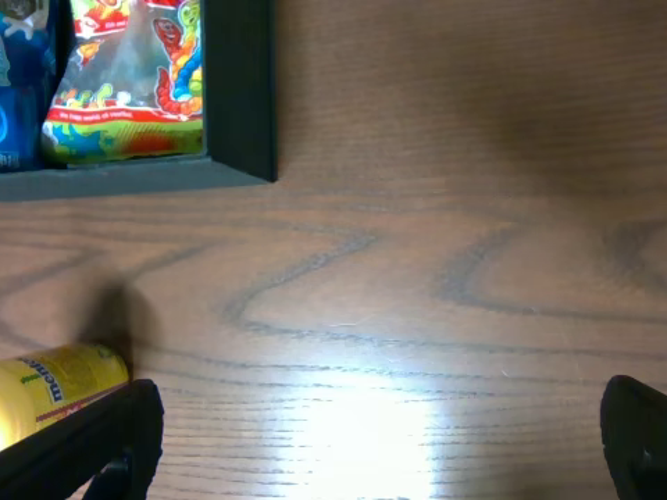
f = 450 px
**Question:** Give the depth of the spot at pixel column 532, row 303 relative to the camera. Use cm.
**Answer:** 24.9

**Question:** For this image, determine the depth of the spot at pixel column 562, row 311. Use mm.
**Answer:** 244

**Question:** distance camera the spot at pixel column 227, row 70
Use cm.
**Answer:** 23.1

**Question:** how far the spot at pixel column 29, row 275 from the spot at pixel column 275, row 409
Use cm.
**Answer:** 20.1

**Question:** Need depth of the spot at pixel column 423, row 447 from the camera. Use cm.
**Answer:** 26.4

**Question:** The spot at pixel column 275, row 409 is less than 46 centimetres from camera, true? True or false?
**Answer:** True.

